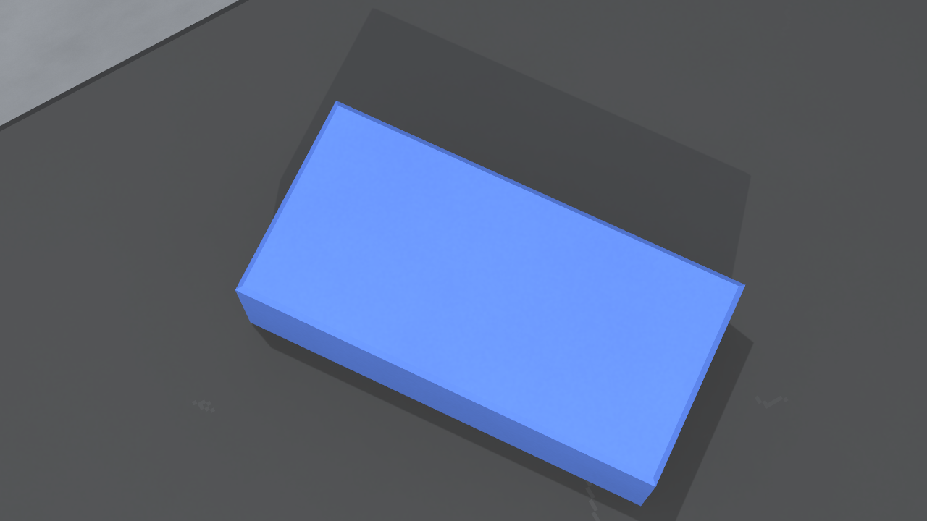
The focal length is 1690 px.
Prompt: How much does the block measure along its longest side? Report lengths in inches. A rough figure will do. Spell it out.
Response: Three inches

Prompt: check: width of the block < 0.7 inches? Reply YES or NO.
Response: NO

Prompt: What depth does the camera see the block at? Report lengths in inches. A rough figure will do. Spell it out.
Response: Twelve inches

